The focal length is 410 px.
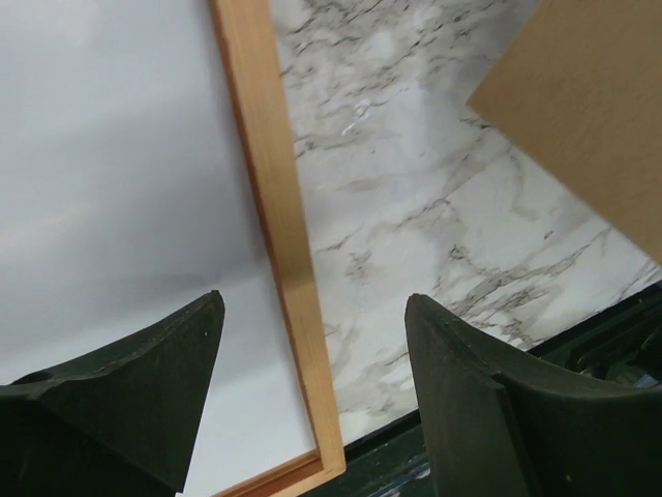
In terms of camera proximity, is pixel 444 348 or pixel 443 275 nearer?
pixel 444 348

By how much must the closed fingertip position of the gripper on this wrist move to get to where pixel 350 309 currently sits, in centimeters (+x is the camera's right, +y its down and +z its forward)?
(1.5, 1.0, 6.1)

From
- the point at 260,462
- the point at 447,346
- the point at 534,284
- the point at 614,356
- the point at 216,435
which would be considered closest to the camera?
the point at 447,346

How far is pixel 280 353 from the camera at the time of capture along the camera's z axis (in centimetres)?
20.6

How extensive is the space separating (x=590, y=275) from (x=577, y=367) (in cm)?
10.2

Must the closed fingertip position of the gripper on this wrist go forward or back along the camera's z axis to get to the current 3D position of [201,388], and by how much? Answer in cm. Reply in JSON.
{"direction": "back", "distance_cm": 2.2}

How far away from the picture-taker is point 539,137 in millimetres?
140

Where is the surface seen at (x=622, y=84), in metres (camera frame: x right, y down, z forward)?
(0.085, -0.050, 0.118)

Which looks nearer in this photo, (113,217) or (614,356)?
(113,217)

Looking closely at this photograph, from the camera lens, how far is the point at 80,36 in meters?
0.11

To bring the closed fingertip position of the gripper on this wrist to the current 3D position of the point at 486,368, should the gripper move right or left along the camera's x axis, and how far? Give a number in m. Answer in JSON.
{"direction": "right", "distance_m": 0.037}

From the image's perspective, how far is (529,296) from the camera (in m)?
0.27

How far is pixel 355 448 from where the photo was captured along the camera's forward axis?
283 millimetres

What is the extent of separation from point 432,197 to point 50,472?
0.17 m

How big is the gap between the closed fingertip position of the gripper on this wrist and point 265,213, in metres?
0.04

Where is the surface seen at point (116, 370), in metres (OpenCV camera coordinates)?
(-0.043, 0.023, 0.080)

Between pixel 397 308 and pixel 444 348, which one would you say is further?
pixel 397 308

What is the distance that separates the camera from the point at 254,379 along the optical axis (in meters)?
0.21

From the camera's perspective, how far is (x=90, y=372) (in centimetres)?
7.9

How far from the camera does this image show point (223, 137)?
0.470 ft

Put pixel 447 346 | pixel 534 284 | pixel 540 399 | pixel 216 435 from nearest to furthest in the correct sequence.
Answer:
1. pixel 540 399
2. pixel 447 346
3. pixel 216 435
4. pixel 534 284

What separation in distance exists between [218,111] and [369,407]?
0.663ft

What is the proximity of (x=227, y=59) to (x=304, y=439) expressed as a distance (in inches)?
8.45

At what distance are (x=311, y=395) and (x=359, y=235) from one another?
0.283 feet

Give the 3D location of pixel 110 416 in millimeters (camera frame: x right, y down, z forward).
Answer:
(-42, 30, 75)

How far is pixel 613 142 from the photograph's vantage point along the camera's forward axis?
12.3cm

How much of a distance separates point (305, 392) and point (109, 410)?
0.468ft
